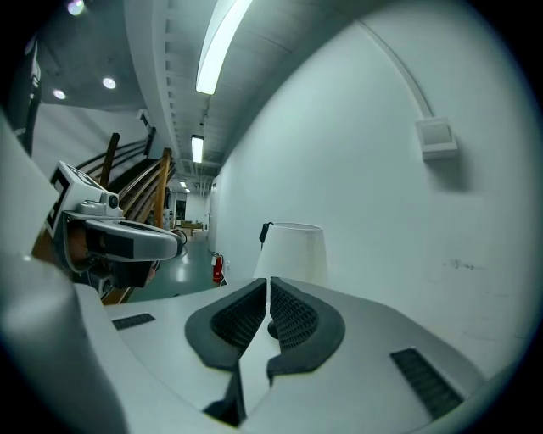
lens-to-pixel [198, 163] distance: 331.2 centimeters
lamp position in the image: [293, 251]
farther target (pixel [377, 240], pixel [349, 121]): pixel [349, 121]
